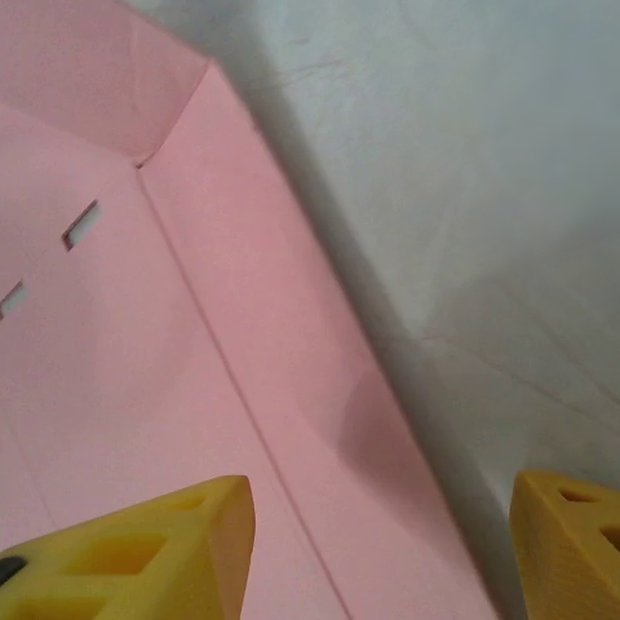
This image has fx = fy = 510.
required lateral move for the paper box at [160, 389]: Left
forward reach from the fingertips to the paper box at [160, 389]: 4 cm
